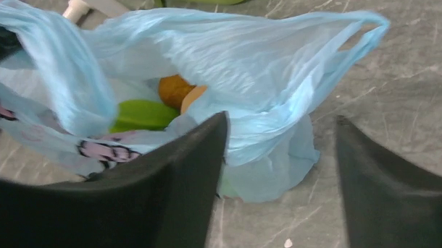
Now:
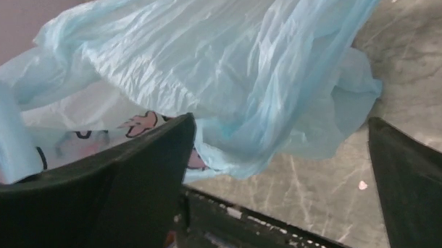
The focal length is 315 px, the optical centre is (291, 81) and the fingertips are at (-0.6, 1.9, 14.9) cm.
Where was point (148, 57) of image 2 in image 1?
[225, 48]
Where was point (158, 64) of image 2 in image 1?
[231, 54]
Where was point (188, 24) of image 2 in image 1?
[253, 39]
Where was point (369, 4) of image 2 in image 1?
[349, 64]
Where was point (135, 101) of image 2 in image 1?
[202, 73]
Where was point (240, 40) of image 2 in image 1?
[280, 59]
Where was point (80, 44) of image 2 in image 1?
[164, 30]
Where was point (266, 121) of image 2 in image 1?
[295, 105]
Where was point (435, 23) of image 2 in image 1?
[363, 116]
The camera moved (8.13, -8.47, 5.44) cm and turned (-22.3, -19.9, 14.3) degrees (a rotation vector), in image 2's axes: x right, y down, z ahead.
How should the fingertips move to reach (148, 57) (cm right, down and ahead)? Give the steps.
Match in image 1: (225, 48)
Lens distortion: small
With the camera's turn undone = (225, 48) rotated by (22.3, 19.9, -14.3) degrees = (311, -81)
Parallax in x = 311 - 148 = 163 px
Pixels from centre = 311 - 291 = 20 px
Depth = (focal length * move right - pixels from centre * move ahead) / parallax = (315 * 8.13 - 20 * 5.44) / 163 = (2560.95 - 108.8) / 163 = 2452.15 / 163 = 15.0 cm
Right of the camera = (x - centre x) * depth / focal length = (148 - 291) * 15.0 / 315 = -6.8 cm
Down from the camera = (y - centre y) * depth / focal length = (57 - 81) * 15.0 / 315 = -1.1 cm
From the fingertips = (right, down, depth) - fingertips = (-6.8, -1.1, 15.0) - (-0.6, 1.9, 14.9) = (-6.2, -3.0, 0.1) cm
Would closing now pinch that exact spot? no
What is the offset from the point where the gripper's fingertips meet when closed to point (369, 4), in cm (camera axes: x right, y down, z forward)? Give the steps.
Match in image 1: (349, 64)
Lens distortion: small
With the camera's turn undone = (349, 64) rotated by (22.3, 19.9, -14.3) degrees = (465, -117)
Parallax in y = -117 - 4 = -121 px
Pixels from centre = -117 - 81 = -198 px
Depth = (focal length * move down - pixels from centre * move ahead) / parallax = (315 * (-8.47) - (-198) * 5.44) / (-121) = (-2668.05 - (-1077.12)) / (-121) = -1590.93 / (-121) = 13.1 cm
Right of the camera = (x - centre x) * depth / focal length = (369 - 291) * 13.1 / 315 = 3.2 cm
Down from the camera = (y - centre y) * depth / focal length = (4 - 81) * 13.1 / 315 = -3.2 cm
From the fingertips = (right, down, depth) - fingertips = (3.2, -3.2, 13.1) - (-0.6, 1.9, 14.9) = (3.8, -5.1, -1.8) cm
Would closing now pinch that exact spot? no
